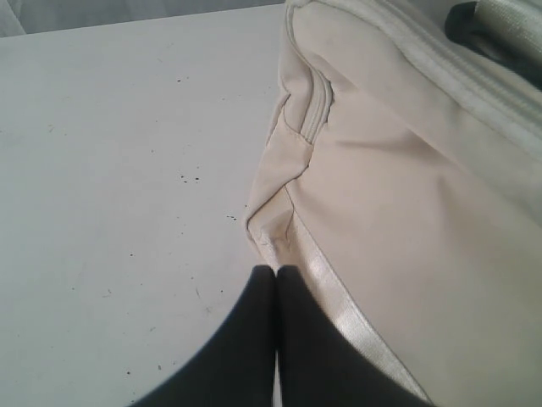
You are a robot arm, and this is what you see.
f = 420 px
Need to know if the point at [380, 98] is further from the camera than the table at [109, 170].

No

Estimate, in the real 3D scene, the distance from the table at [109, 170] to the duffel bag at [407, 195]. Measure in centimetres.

28.0

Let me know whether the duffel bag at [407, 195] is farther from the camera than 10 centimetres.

Yes

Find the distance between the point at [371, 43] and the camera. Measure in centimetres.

14.2

